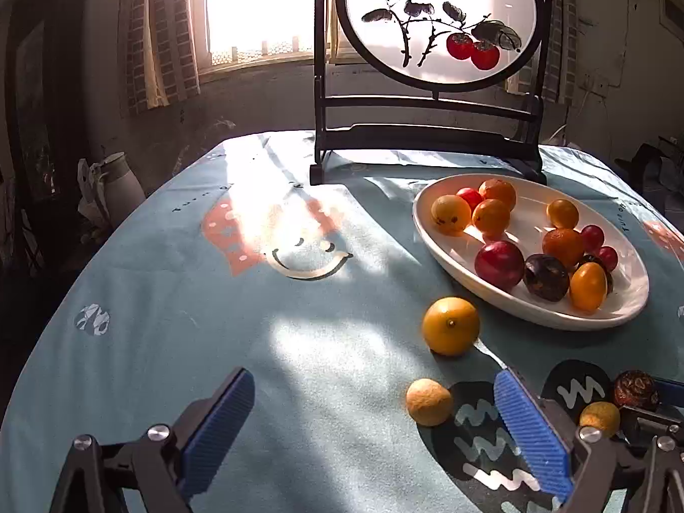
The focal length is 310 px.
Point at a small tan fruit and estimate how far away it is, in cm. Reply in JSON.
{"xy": [428, 401], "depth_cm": 15.5}
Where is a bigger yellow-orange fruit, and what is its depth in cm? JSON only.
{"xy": [450, 324], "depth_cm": 17.9}
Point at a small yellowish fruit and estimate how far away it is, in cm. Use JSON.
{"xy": [599, 418], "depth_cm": 14.0}
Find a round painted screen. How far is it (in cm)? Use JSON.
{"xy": [429, 129], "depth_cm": 43.2}
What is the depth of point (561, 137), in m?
0.938
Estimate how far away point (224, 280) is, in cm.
24.1
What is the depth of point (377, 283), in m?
0.252
